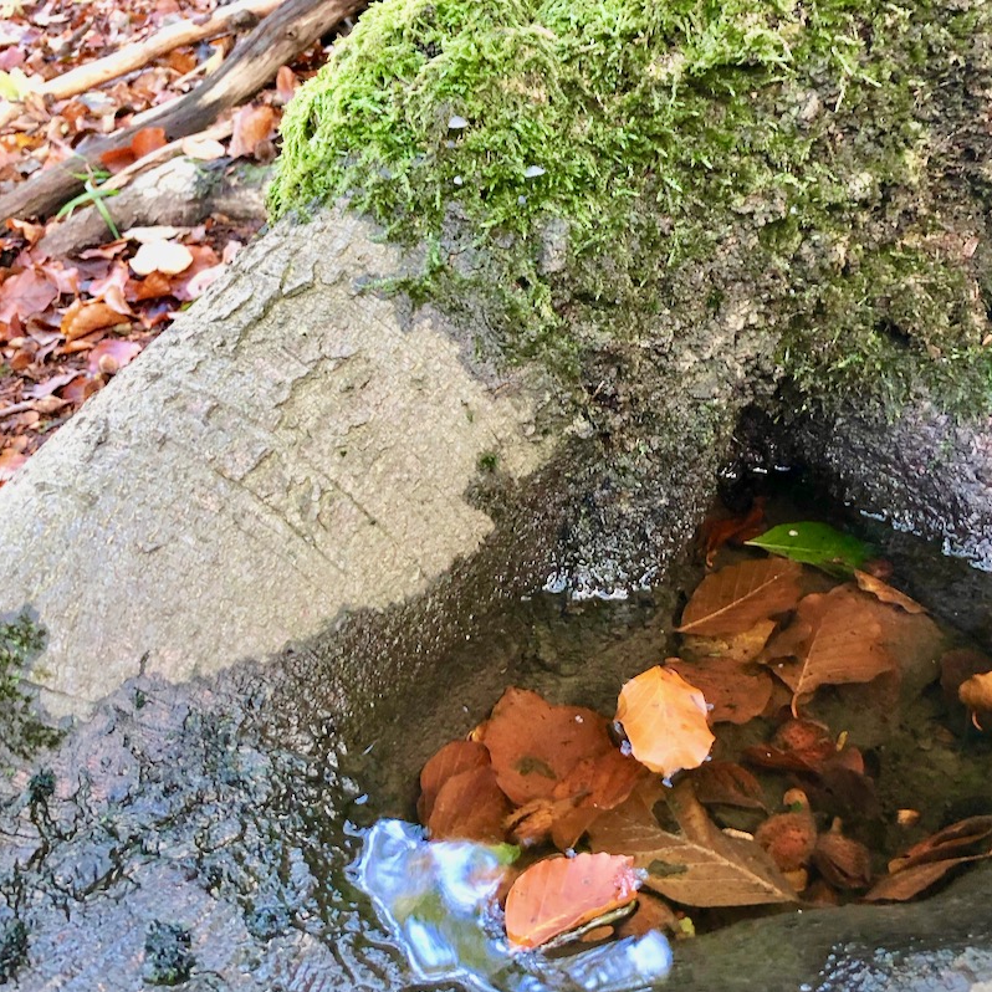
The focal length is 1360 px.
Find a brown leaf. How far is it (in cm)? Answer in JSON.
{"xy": [691, 853], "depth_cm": 55.8}
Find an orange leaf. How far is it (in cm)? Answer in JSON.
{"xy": [567, 895], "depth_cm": 52.9}
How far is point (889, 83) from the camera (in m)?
0.593
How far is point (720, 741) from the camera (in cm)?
61.4
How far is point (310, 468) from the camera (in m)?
0.556
